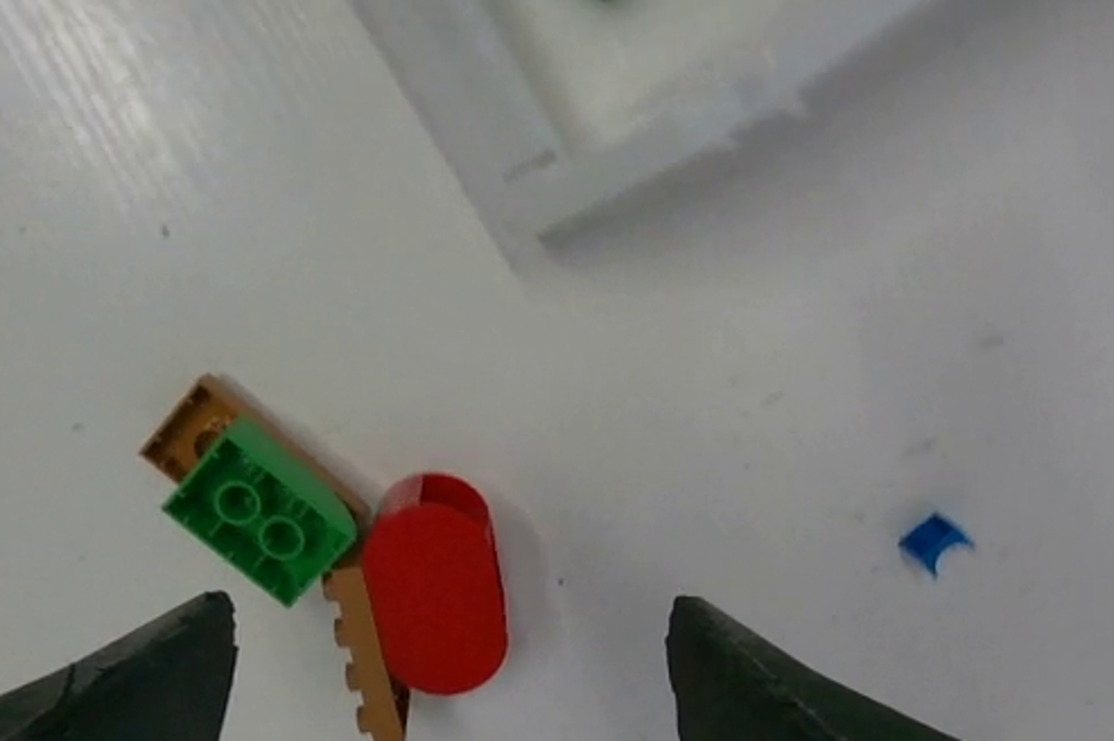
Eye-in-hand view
To fit around the green brick at (x=260, y=513), the fingers should spread forty-nine millimetres.
From the lens, the orange plate at (x=360, y=654) is about two hundred seventy millimetres away.
